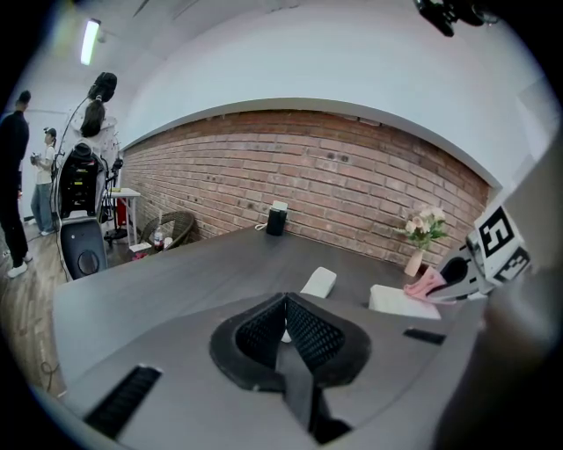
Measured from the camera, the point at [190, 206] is 94 centimetres away.
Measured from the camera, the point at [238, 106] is 61 centimetres away.
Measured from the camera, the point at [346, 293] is 29 centimetres away.
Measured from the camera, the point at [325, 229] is 67 centimetres away.
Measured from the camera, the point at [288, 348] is 14 centimetres away.
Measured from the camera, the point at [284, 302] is 10 centimetres away.
